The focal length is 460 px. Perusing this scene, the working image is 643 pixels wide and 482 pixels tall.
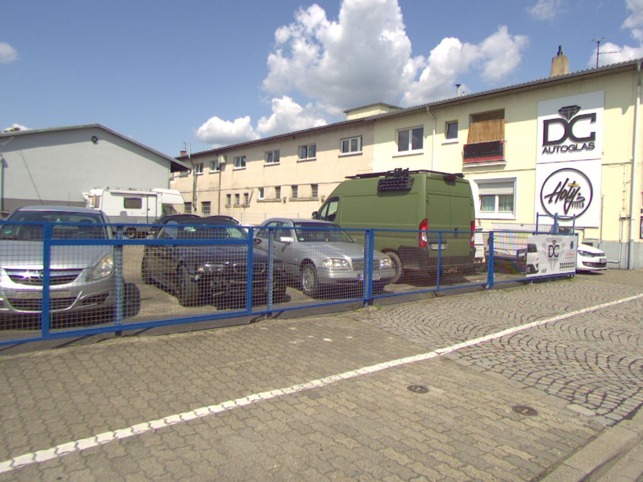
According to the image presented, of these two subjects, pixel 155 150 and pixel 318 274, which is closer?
pixel 318 274

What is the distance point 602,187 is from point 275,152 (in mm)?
22508

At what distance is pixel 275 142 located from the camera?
34.0 metres

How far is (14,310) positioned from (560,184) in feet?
62.4

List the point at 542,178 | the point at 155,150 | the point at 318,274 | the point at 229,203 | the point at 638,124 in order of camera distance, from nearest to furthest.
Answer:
the point at 318,274 → the point at 638,124 → the point at 542,178 → the point at 155,150 → the point at 229,203

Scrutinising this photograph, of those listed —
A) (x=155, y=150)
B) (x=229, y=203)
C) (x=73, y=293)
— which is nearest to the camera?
(x=73, y=293)

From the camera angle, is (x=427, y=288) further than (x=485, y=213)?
No

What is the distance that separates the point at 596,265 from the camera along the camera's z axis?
578 inches

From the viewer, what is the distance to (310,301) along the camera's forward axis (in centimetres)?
793

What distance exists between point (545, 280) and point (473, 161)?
1059 cm

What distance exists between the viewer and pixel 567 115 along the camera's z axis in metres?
18.5

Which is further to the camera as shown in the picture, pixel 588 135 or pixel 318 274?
pixel 588 135

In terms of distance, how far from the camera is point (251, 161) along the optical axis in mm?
36518

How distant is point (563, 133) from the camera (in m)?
18.6

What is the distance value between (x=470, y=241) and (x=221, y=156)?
1235 inches

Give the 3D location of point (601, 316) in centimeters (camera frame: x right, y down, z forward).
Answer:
(457, 118, 761)

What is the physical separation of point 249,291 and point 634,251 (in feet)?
51.1

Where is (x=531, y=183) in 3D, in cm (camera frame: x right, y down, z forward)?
(894, -234, 1970)

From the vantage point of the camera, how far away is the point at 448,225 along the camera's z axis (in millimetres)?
10653

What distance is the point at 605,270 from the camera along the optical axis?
16.1 metres

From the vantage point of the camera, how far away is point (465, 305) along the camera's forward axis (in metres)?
8.22

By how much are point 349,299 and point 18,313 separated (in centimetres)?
495

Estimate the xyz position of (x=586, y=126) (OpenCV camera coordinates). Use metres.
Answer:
(10.30, -4.29, 18.01)
